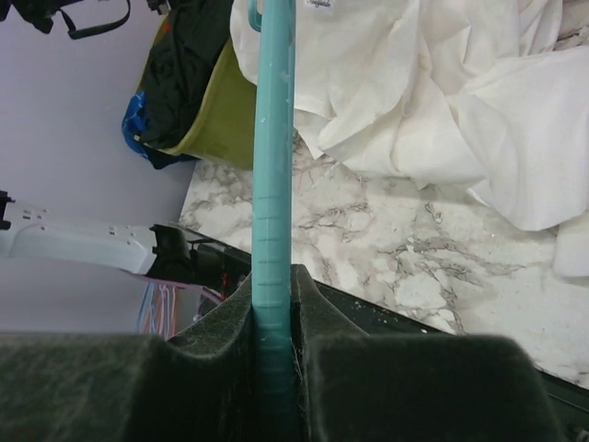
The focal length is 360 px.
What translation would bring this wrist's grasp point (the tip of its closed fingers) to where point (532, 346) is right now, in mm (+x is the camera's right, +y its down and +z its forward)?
(210, 88, 158)

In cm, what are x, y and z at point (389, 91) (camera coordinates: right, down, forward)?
(9.6, -13.4, 36.9)

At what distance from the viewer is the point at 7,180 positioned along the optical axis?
67.7 cm

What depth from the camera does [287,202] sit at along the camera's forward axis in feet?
0.342

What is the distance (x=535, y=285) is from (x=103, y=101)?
82.0 centimetres

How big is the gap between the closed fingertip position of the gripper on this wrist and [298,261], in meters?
0.392

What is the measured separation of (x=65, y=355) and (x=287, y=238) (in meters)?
0.071

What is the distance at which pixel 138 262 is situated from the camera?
0.552 meters

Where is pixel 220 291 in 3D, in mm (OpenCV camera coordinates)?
(-138, 125, 658)

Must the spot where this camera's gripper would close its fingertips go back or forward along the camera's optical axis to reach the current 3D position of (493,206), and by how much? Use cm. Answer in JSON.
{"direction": "forward", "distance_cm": 16.1}

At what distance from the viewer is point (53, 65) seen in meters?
0.692

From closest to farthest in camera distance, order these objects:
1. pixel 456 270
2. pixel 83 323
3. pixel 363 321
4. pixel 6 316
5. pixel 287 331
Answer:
pixel 287 331 < pixel 456 270 < pixel 363 321 < pixel 6 316 < pixel 83 323

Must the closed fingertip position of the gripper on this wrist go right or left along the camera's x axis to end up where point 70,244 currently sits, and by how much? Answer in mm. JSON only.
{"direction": "left", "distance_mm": 300}

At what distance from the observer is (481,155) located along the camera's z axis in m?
0.318

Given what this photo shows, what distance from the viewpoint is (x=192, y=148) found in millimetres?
543

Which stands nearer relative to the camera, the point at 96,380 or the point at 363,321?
the point at 96,380

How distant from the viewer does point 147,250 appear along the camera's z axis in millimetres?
549

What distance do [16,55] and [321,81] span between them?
0.601 m

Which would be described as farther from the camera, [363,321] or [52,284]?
[52,284]

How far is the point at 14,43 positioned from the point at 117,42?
178 millimetres

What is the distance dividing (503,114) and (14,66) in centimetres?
80.2

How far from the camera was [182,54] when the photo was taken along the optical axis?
0.563 metres

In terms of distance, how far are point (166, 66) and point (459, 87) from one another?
0.471 meters

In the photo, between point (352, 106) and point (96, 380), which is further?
point (352, 106)

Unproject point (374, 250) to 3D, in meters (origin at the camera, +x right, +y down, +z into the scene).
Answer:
(0.096, 0.034, 0.448)

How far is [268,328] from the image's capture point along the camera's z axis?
0.093 metres

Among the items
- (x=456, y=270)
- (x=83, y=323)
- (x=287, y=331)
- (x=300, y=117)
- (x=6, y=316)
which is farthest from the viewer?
(x=83, y=323)
